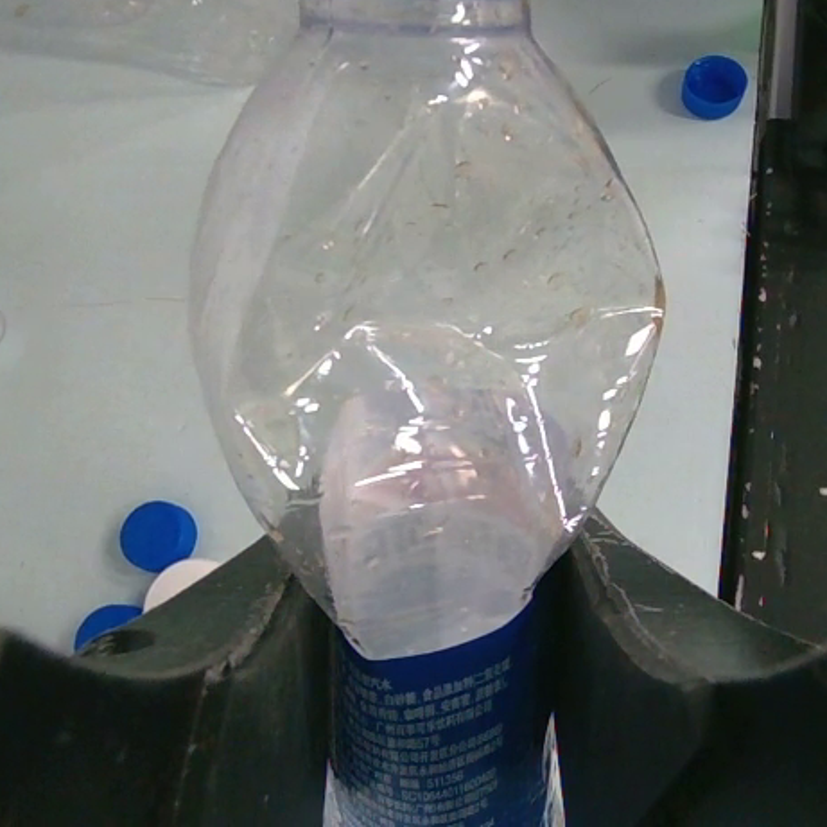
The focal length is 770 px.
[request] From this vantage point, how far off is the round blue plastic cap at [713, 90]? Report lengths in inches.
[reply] Somewhere near 15.1 in.
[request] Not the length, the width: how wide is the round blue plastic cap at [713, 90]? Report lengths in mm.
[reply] About 30 mm.
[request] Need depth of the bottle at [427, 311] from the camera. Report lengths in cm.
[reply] Close to 9.0 cm.
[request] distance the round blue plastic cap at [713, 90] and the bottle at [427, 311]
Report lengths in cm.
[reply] That's roughly 35.2 cm.
